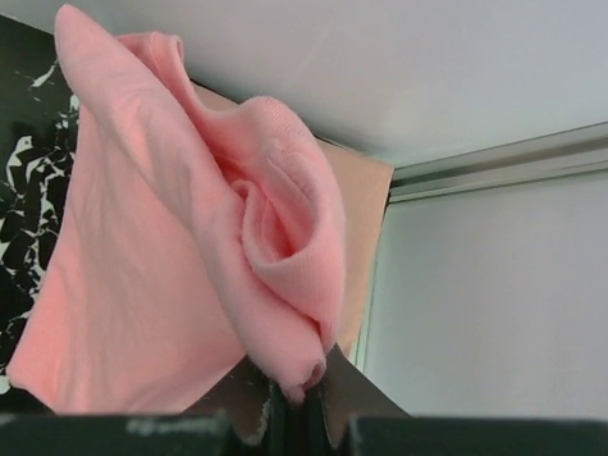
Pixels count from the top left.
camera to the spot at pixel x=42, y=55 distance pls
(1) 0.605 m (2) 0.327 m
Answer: 2
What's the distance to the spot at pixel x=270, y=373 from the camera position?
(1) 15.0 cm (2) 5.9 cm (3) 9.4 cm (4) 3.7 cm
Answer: 3
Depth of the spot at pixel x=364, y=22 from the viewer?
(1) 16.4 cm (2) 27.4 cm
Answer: 2
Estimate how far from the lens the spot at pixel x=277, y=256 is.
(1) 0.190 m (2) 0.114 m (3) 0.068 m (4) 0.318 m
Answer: 2
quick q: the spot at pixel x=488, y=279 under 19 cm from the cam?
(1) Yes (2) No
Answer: 2
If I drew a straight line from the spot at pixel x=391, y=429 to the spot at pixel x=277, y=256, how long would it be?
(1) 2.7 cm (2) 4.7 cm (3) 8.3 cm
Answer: 3
